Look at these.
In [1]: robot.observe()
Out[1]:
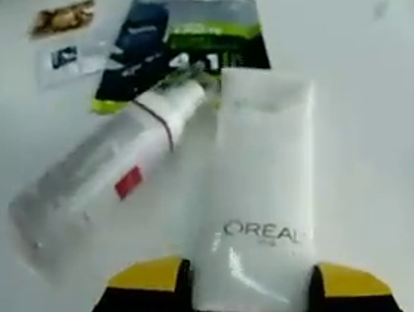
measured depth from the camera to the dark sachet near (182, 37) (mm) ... 226
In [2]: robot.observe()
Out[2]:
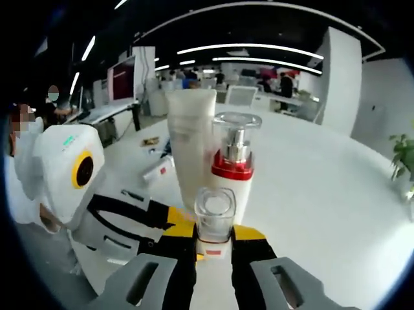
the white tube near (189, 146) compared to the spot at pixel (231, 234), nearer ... spot at pixel (231, 234)
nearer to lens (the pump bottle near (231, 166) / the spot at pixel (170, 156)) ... pump bottle near (231, 166)
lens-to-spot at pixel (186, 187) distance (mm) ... 165
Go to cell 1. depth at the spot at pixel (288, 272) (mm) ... 100
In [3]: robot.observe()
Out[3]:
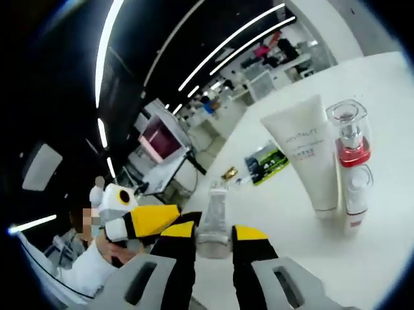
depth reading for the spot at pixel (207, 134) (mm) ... 3841
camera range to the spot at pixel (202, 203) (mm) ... 459
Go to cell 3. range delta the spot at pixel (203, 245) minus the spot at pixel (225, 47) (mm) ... -2793
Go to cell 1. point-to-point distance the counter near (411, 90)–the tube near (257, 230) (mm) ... 174
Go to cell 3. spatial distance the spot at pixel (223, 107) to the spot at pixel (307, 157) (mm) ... 2758
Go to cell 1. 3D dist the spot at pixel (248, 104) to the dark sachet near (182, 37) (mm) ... 96
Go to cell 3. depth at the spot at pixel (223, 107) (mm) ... 2641
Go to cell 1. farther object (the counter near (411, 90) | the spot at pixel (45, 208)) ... counter near (411, 90)
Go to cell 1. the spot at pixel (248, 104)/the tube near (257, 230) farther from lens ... spot at pixel (248, 104)
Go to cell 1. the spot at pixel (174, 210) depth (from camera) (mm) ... 146
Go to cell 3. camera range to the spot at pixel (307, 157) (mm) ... 111
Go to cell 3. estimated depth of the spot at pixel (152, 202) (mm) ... 1586
